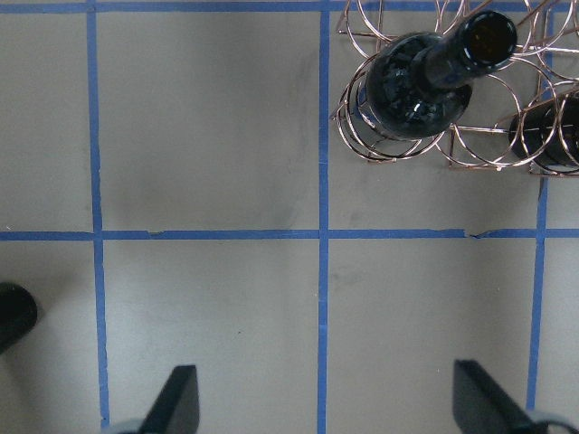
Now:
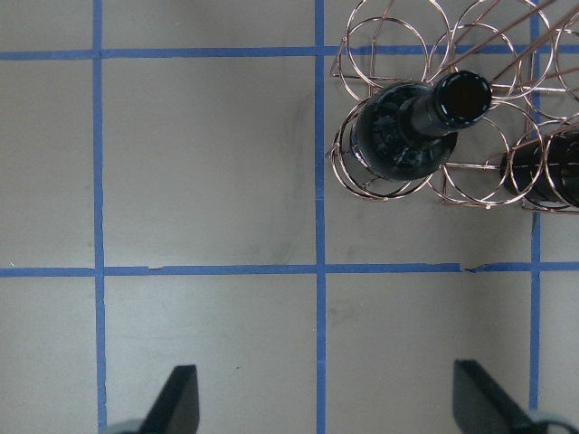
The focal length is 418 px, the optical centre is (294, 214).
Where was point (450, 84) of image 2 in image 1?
[474, 25]
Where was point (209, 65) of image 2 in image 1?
[209, 20]
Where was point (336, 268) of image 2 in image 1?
[340, 234]
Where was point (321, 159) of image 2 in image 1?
[326, 121]
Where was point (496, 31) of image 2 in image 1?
out of view
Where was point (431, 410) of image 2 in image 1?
[432, 374]
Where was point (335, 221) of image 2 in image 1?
[338, 186]
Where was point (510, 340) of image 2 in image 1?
[513, 306]
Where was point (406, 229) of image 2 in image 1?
[411, 194]
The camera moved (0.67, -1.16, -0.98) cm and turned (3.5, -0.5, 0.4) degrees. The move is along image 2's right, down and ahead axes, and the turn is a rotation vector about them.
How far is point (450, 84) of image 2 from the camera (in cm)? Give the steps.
Same point in image 1: (474, 25)
Lens distortion: small
Without the rotation = (474, 25) rotated by (-3.5, 0.5, -0.4) degrees = (473, 53)
Disparity in y = 53 - 84 = -31 px
Pixels from centre = 53 - 214 = -161 px
Depth = (focal length * move down - pixels from centre * move ahead) / disparity = (418 * (-1.16) - (-161) * (-0.98)) / (-31) = (-484.88 - 157.78) / (-31) = -642.66 / (-31) = 20.7 cm
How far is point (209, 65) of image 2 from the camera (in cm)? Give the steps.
Same point in image 1: (209, 20)
Lens distortion: small
Without the rotation = (209, 20) rotated by (-3.5, 0.5, -0.4) degrees = (214, 51)
Disparity in y = 51 - 65 = -14 px
Pixels from centre = 51 - 214 = -163 px
Depth = (focal length * move down - pixels from centre * move ahead) / disparity = (418 * (-1.16) - (-163) * (-0.98)) / (-14) = (-484.88 - 159.74) / (-14) = -644.62 / (-14) = 46.0 cm
